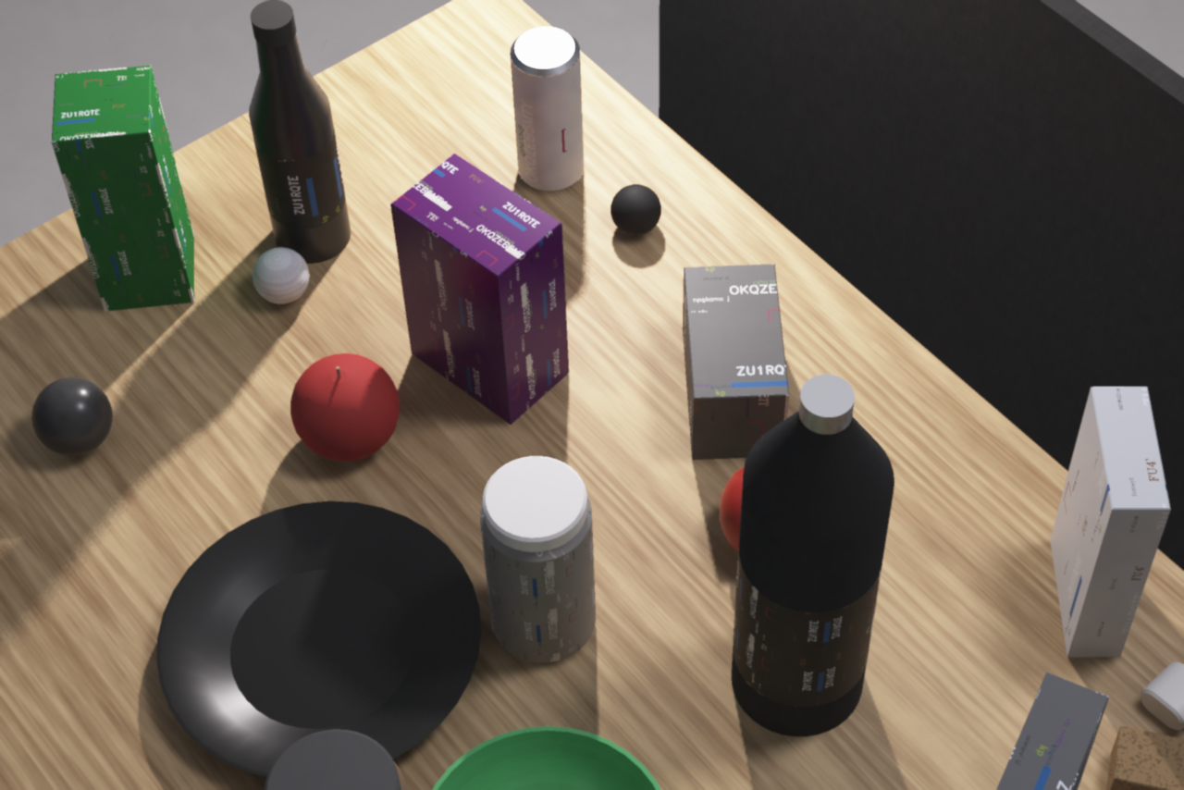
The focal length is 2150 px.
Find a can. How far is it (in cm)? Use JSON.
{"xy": [548, 108], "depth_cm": 163.1}
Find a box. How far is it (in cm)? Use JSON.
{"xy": [483, 287], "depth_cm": 146.1}
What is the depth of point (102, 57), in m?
2.79
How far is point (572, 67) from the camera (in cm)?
161.0
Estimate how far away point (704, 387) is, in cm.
149.4
